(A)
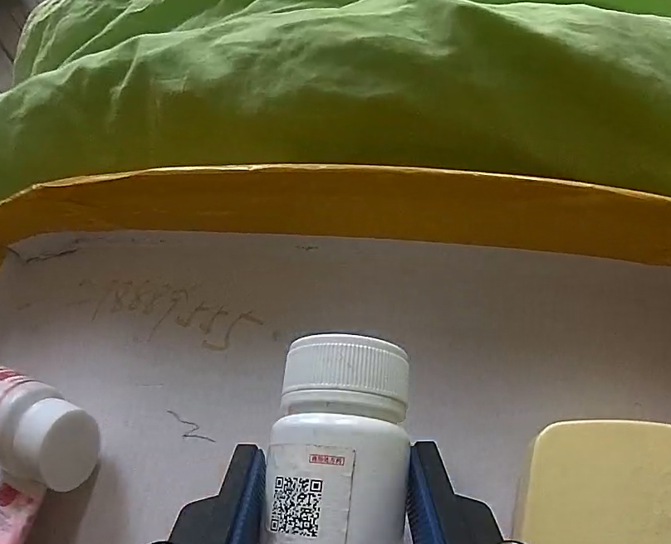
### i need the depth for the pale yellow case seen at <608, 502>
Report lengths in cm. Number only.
9.9

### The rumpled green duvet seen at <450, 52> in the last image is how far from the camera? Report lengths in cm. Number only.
14.6

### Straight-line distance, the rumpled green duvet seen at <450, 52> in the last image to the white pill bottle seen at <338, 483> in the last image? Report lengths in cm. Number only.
12.7

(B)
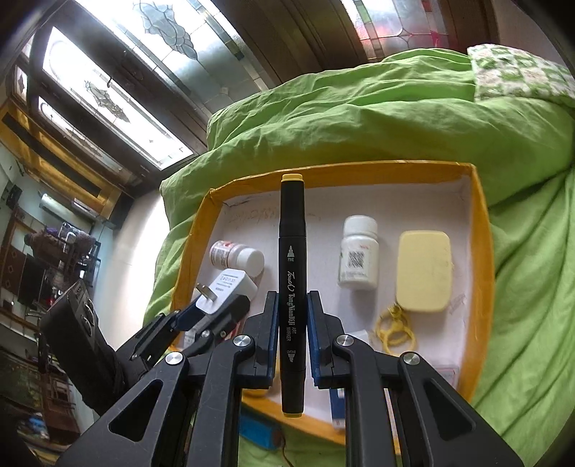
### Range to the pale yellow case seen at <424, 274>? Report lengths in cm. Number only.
14.3

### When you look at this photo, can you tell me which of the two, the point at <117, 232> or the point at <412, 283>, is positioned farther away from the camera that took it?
point at <117, 232>

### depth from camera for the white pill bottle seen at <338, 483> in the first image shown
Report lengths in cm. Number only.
9.7

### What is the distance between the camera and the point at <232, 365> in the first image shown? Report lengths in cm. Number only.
16.3

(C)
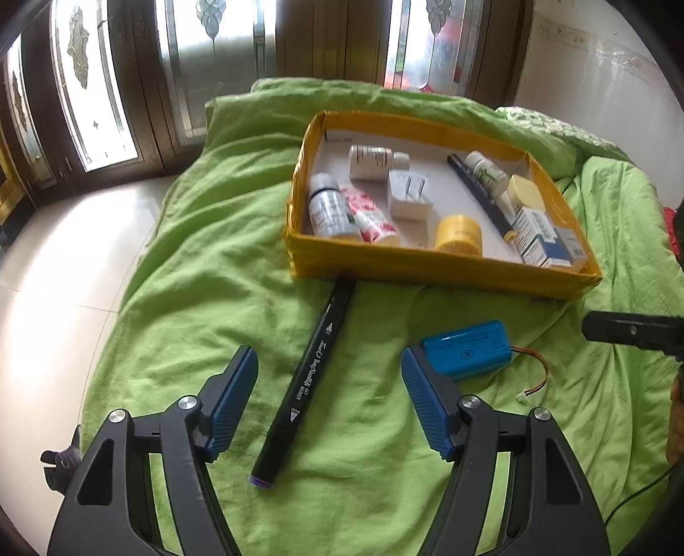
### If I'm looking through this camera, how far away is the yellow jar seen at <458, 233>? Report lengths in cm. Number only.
17.4

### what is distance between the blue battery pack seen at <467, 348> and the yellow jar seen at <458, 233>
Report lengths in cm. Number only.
8.2

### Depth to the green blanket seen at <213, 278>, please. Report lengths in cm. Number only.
16.9

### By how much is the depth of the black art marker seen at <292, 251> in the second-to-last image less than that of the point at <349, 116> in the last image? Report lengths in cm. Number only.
17.2

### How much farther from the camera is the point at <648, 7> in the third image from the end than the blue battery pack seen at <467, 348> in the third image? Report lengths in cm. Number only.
2.5

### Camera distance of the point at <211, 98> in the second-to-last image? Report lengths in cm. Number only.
90.9

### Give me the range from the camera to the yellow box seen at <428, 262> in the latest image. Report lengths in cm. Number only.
16.7

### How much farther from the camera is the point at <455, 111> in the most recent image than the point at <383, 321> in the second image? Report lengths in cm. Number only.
13.4

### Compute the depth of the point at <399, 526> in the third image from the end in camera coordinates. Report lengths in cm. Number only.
10.0

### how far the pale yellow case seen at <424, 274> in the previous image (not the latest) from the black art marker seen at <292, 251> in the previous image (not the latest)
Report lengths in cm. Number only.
10.7

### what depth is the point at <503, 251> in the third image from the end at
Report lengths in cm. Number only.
15.3

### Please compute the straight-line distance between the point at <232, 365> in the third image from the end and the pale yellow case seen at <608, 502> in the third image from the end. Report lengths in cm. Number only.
12.0

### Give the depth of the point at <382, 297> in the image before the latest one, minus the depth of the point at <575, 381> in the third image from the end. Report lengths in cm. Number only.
4.0

